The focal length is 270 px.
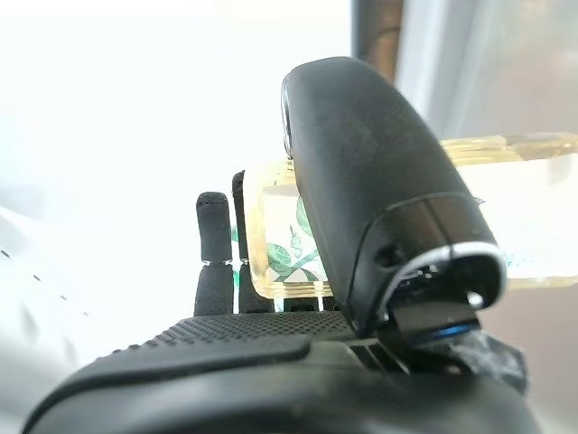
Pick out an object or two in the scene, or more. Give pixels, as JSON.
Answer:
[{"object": "bottle", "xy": [298, 243]}]

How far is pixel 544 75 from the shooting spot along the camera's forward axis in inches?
8.56

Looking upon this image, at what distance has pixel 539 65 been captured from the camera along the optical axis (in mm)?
214

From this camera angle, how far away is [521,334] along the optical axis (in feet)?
1.432
